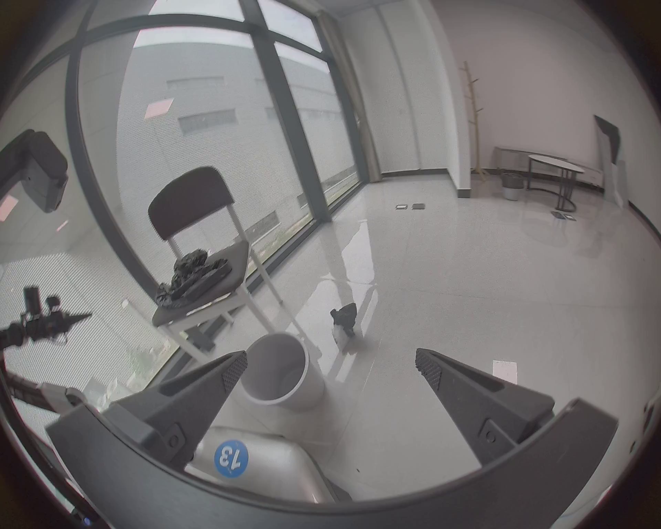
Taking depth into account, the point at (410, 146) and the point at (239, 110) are 239.6 cm apart.
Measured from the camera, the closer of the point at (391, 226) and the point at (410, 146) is the point at (391, 226).
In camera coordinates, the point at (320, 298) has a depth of 96.7 cm.
